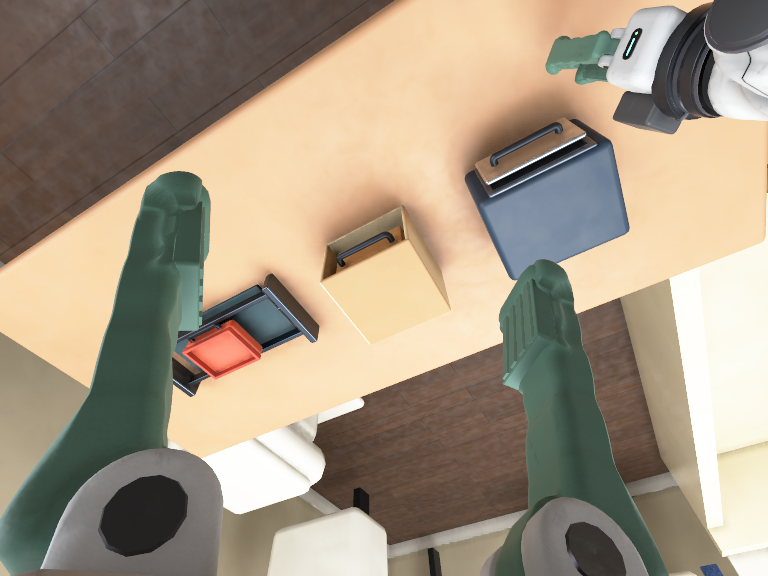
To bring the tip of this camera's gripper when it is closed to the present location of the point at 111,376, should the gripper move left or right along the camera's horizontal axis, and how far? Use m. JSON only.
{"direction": "left", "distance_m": 0.040}

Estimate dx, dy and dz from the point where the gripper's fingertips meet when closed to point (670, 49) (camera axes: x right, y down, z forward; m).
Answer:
(0.189, -0.143, 0.124)

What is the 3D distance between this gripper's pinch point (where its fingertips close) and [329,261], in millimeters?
394

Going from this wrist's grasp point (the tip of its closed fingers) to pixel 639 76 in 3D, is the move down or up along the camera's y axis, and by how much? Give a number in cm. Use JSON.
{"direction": "up", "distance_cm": 13.2}

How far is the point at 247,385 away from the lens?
0.72 m

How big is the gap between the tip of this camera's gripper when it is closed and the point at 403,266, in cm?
33.2

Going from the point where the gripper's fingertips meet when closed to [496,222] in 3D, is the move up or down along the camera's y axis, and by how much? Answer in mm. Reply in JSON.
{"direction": "up", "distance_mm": 60}

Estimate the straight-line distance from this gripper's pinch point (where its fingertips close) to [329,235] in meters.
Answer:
0.42

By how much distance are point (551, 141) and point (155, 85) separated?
115.5 centimetres

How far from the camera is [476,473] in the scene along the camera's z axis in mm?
2425

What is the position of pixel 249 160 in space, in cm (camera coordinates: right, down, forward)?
(-15.9, -15.1, 47.7)

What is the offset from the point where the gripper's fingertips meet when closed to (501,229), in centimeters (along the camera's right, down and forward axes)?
(13.3, -5.3, 30.5)

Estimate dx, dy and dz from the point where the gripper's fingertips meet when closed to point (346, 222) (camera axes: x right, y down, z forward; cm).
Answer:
(-4.5, -7.5, 39.5)

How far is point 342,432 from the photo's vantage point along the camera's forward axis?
213.6 cm

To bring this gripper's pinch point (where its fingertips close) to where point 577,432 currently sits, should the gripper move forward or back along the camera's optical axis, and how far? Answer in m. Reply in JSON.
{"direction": "back", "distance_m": 0.051}

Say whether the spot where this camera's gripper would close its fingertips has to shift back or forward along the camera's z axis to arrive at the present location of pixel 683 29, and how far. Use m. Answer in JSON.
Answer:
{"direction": "forward", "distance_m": 0.120}

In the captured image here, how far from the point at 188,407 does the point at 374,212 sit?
1.728 ft

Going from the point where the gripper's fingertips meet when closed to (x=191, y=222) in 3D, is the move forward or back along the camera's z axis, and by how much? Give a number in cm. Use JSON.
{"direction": "back", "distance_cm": 3.3}

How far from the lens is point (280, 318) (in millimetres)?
615

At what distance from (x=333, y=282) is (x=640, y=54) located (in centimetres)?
34.4
